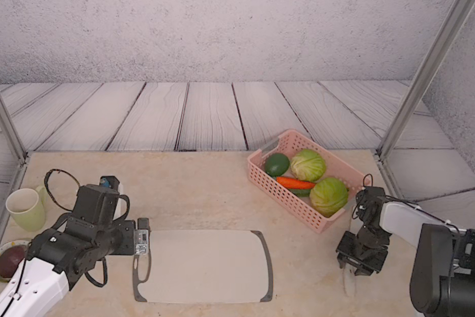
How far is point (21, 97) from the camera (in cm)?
111.5
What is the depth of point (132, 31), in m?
0.969
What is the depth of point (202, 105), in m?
1.135
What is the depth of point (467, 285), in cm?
52.3
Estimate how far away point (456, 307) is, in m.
0.514
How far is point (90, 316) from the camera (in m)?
0.897
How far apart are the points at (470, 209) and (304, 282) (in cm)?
42.9
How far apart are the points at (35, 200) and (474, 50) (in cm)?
111.9
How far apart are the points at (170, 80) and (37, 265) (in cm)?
70.2
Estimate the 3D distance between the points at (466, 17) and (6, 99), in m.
1.210
